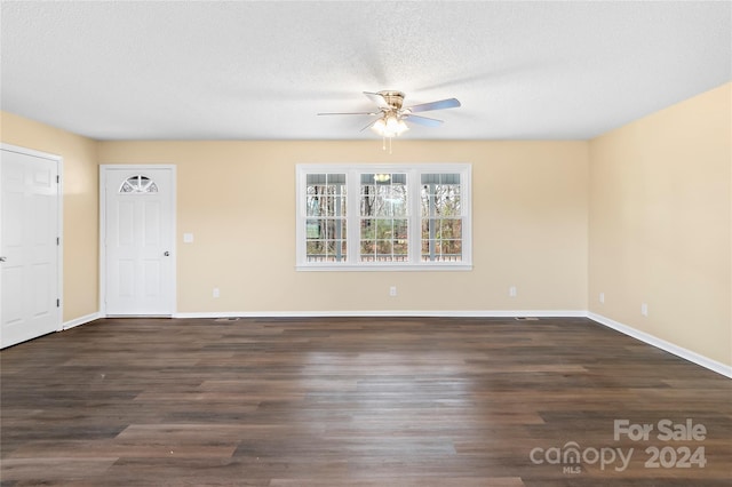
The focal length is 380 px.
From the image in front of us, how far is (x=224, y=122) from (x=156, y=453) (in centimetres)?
348

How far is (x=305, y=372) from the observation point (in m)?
3.32

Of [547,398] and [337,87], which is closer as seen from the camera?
[547,398]

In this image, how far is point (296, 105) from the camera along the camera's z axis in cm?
384

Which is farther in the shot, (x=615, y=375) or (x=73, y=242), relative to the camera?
(x=73, y=242)

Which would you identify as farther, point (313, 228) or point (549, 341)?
point (313, 228)

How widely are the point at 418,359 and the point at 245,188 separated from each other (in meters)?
3.38

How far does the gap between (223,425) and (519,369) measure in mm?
2429

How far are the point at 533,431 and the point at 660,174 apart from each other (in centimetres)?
327

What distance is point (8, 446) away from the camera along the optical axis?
7.19 feet

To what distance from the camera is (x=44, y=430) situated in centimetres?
236

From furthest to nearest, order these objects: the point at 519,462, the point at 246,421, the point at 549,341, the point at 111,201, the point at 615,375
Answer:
the point at 111,201
the point at 549,341
the point at 615,375
the point at 246,421
the point at 519,462

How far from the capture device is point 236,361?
3602mm

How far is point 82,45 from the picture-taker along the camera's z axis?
2557mm

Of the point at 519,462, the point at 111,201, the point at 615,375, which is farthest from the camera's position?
the point at 111,201

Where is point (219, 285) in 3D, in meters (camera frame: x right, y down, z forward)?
(-2.07, 0.59, 5.39)

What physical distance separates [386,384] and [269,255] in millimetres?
2965

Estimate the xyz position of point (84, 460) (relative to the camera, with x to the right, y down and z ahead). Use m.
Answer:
(-1.52, 1.17, 2.07)

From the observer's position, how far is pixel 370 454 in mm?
2105

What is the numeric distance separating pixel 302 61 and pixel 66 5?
4.53 ft

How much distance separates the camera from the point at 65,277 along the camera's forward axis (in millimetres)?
4820

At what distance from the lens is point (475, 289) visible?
214 inches

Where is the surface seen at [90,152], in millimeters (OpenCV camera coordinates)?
(-3747, -1239, 5219)
